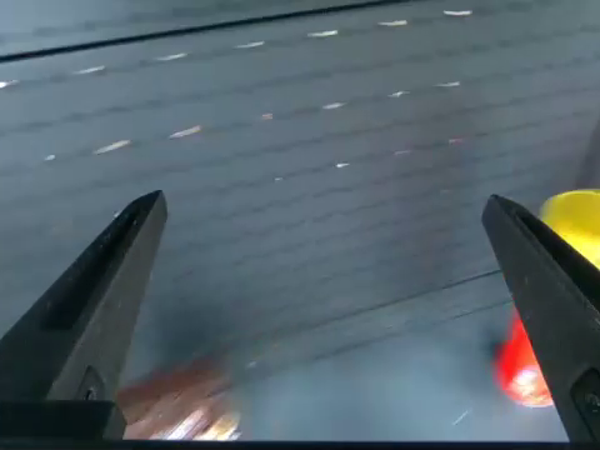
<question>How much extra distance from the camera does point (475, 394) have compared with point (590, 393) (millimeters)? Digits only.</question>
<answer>326</answer>
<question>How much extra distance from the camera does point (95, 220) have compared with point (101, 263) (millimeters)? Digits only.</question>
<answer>198</answer>
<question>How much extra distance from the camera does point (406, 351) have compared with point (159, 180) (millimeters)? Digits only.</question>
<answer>154</answer>
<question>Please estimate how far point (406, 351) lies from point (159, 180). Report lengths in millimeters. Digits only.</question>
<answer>315</answer>
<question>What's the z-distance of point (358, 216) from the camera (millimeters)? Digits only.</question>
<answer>370</answer>
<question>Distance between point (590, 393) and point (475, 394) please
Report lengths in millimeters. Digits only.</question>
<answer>373</answer>
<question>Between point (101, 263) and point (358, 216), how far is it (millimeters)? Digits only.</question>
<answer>296</answer>
